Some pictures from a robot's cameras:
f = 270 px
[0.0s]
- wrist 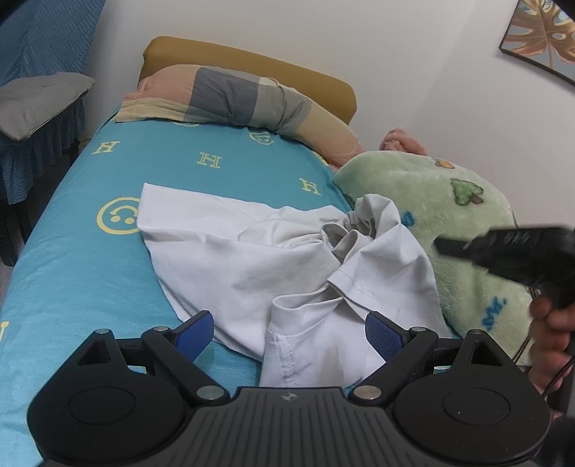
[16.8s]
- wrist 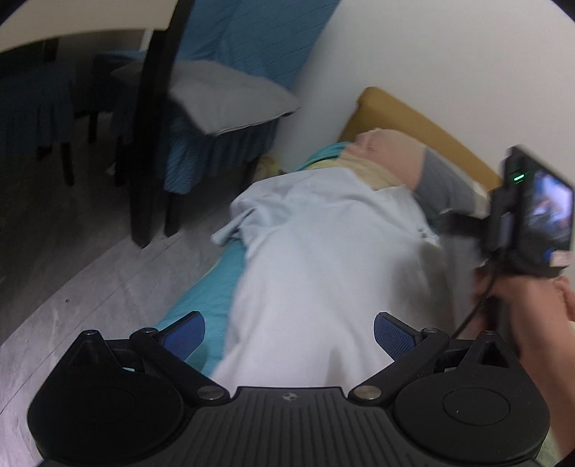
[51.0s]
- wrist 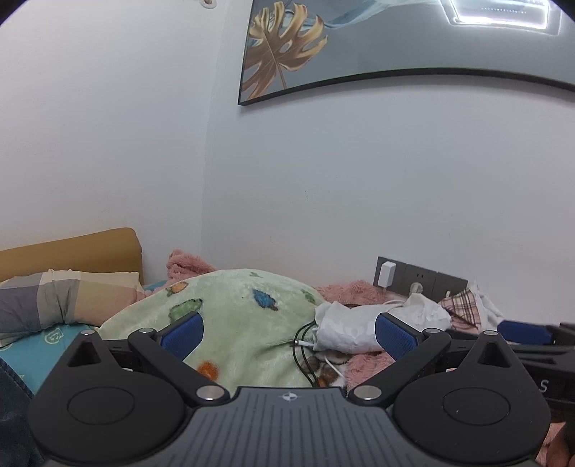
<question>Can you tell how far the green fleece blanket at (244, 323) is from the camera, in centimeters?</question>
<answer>47.3</answer>
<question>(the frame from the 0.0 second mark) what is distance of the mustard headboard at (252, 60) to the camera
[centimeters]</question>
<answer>76.3</answer>
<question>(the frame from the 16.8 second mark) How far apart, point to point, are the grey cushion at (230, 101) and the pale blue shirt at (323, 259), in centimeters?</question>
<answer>44.8</answer>
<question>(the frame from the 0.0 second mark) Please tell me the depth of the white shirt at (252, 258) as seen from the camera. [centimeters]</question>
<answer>19.5</answer>
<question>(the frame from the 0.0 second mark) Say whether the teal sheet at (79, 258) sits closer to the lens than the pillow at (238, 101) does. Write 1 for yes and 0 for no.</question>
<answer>1</answer>
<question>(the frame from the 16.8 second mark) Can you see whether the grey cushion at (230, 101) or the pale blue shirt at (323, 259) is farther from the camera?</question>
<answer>grey cushion</answer>
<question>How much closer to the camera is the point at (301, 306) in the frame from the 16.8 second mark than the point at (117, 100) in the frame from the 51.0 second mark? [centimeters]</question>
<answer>61.9</answer>
